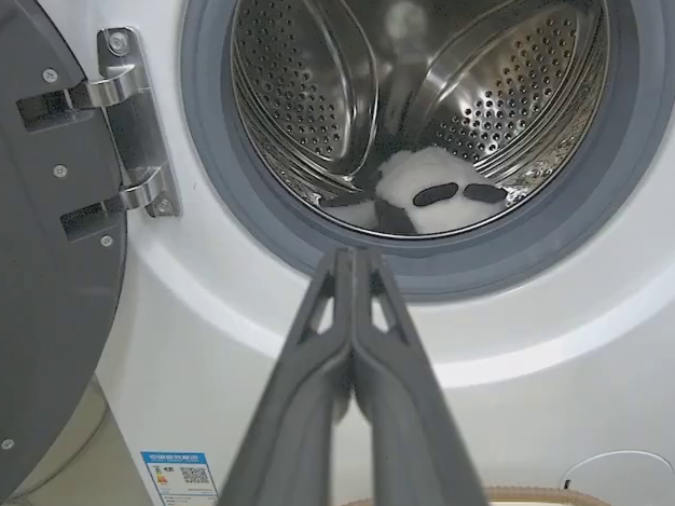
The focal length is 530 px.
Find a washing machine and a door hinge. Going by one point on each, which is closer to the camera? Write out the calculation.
Washing machine: at (59, 74), depth ≈ 30.6 cm
Door hinge: at (116, 93), depth ≈ 34.5 cm
Depths: 30.6 < 34.5
Answer: washing machine
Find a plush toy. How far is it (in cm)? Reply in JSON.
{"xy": [434, 195], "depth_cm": 57.6}
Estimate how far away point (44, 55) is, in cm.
29.8
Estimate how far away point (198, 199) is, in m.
0.412
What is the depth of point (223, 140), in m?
0.386
